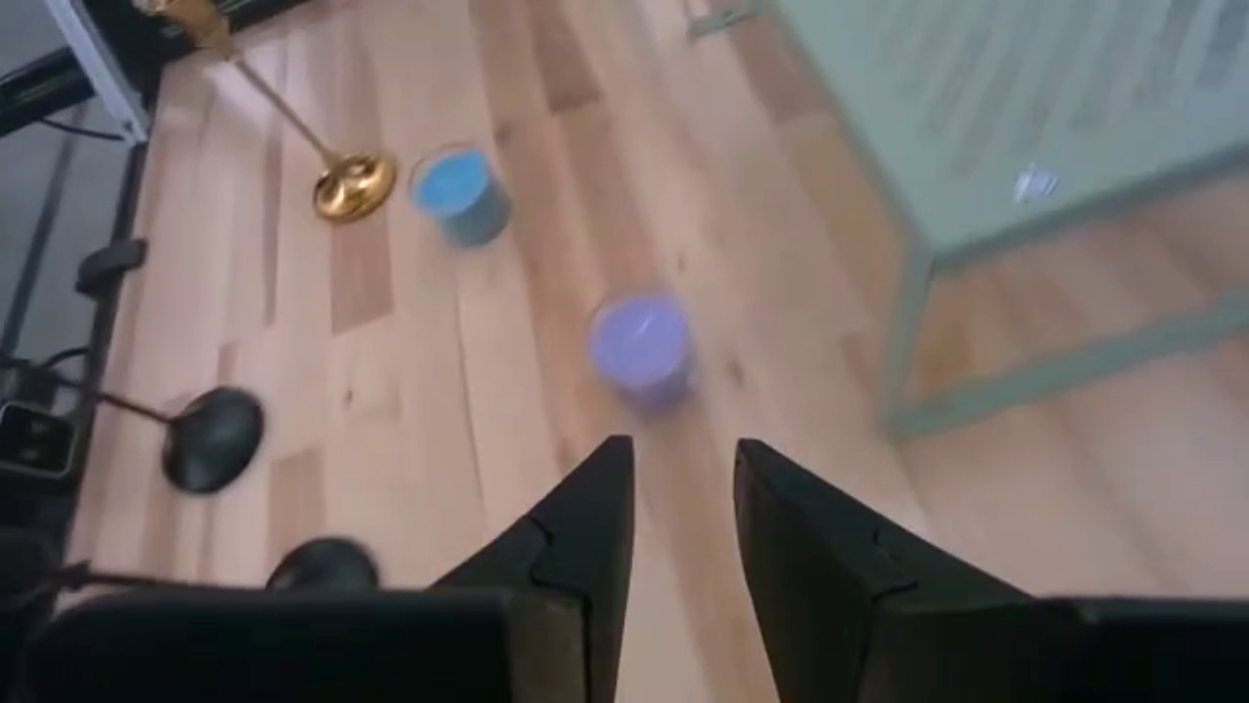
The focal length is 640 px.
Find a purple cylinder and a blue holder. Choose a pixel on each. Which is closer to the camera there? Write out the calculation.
Purple cylinder: pixel (639, 334), depth: about 30.0 cm
Blue holder: pixel (457, 194), depth: about 38.2 cm
Comparison: 30.0 < 38.2
Answer: purple cylinder
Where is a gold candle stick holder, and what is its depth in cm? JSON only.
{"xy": [354, 188], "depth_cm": 44.8}
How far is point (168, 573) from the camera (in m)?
0.357
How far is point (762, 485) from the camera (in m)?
0.086
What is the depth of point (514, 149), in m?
0.436
